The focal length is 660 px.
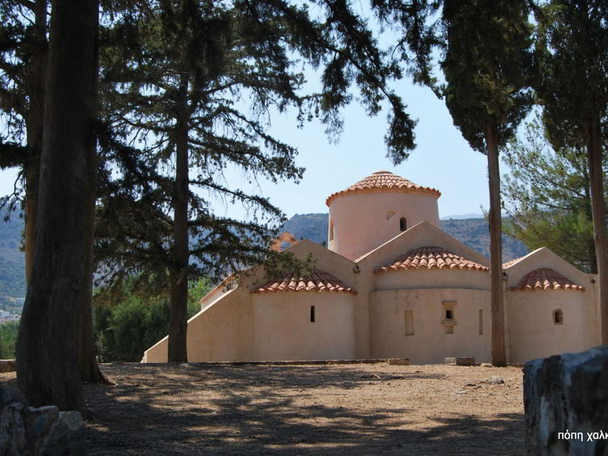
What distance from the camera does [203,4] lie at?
10399 mm

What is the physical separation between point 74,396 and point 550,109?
1538 cm

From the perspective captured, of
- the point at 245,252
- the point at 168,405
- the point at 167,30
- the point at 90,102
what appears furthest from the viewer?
the point at 245,252

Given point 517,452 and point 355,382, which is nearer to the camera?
point 517,452

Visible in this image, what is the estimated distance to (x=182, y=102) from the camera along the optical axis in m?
15.8

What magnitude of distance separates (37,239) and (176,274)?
948 centimetres

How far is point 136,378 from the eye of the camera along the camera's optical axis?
11.4 meters

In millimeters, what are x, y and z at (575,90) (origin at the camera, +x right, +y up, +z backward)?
(7282, 3694, -17400)

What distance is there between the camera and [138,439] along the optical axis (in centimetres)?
630

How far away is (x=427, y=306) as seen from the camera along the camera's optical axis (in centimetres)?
2165

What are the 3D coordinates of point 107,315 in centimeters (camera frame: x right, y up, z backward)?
(-1073, -481, -3607)

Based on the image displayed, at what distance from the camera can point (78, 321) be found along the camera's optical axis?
7010mm

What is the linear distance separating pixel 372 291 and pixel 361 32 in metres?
14.3

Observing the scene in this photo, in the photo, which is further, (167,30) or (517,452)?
(167,30)

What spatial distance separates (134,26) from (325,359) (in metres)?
13.3

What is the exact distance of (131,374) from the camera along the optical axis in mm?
11950

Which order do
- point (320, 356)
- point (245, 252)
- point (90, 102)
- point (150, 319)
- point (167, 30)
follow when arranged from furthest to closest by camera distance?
1. point (150, 319)
2. point (320, 356)
3. point (245, 252)
4. point (167, 30)
5. point (90, 102)

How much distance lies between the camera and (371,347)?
22468 mm

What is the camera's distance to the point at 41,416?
4.42 meters

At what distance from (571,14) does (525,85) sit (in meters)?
2.11

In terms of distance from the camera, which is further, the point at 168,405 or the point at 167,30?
the point at 167,30

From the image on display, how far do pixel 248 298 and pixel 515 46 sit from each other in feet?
45.6

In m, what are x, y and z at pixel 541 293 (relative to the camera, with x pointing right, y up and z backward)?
(8.62, -2.37, -23.64)
